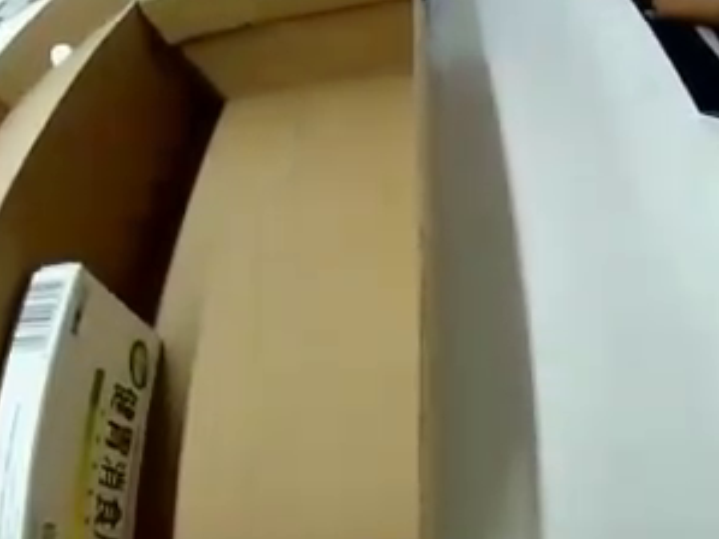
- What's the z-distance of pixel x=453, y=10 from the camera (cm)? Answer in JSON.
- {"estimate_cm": 32.6}
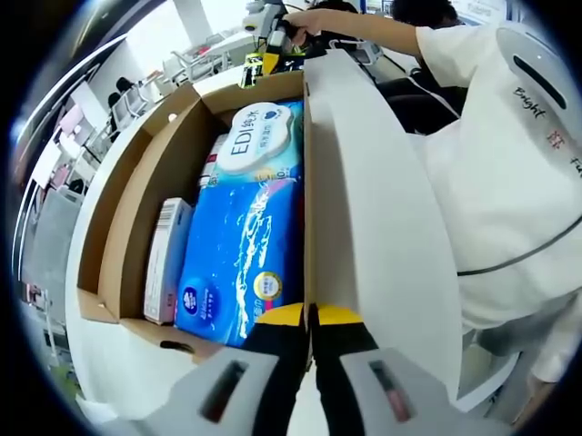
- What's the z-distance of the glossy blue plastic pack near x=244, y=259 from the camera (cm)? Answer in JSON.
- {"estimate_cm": 12.6}
